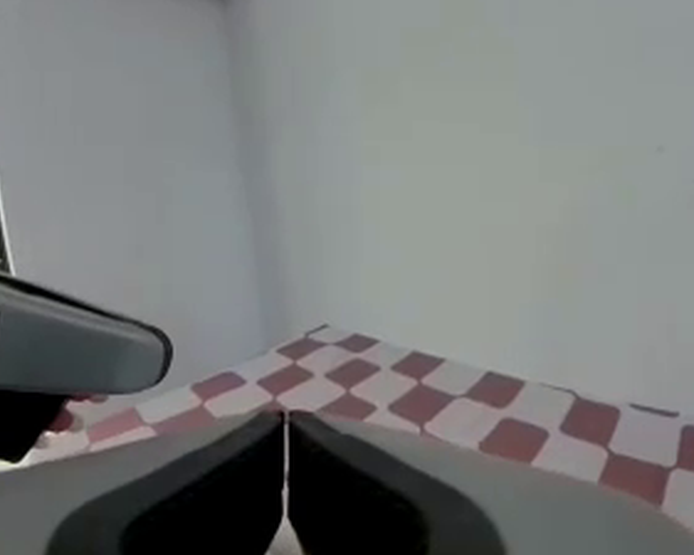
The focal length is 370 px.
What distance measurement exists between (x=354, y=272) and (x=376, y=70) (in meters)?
0.729

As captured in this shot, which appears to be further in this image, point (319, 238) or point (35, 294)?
point (319, 238)

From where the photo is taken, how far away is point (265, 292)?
1798mm

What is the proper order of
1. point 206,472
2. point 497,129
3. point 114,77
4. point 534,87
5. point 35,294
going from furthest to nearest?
point 114,77 → point 497,129 → point 534,87 → point 35,294 → point 206,472

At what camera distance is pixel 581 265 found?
94.5 centimetres

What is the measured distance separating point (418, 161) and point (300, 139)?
520mm

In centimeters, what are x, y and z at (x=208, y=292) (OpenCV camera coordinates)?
(-61.3, 7.6, 159.3)

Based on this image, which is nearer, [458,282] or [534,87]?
[534,87]

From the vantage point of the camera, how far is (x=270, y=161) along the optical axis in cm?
153.2

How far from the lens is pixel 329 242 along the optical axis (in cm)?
145.2

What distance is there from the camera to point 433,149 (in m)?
1.091

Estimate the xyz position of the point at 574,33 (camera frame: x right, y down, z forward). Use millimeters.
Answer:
(593, -581, 760)

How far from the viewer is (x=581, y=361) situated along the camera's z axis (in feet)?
3.307

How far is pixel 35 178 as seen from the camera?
37.86 inches

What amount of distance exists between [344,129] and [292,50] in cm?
41.4

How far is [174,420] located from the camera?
50.1 cm

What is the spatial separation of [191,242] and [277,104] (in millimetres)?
699

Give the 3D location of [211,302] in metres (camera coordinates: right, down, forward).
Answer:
(-0.607, 0.122, 1.612)

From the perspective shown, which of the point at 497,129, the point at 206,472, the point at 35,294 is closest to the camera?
the point at 206,472

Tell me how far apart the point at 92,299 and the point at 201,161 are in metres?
0.737

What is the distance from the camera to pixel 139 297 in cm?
133.4

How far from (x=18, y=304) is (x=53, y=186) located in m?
1.329
